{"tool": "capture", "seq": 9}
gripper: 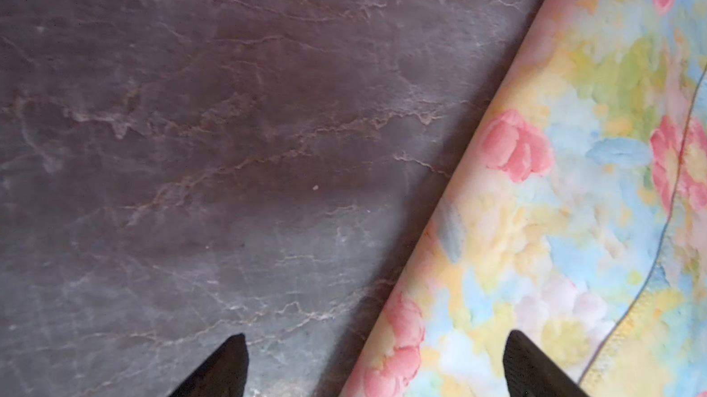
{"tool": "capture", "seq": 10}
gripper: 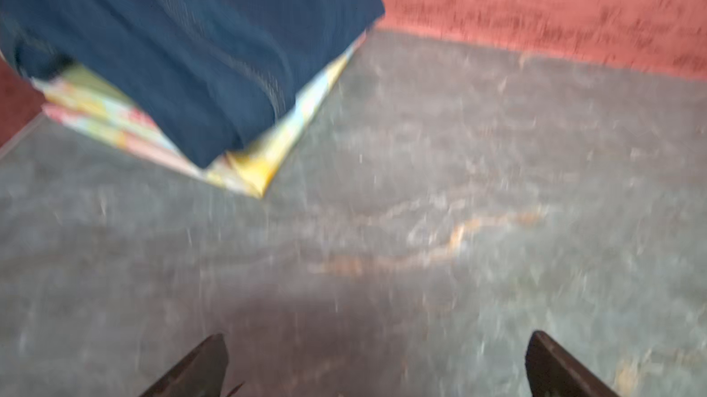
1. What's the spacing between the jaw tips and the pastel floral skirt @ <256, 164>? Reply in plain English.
Around 14.4 cm to the pastel floral skirt @ <256, 164>.
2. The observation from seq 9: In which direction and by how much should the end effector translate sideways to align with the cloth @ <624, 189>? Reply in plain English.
12.2 cm right.
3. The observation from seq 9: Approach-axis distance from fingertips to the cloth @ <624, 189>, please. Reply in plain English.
6.7 cm in the pointing direction.
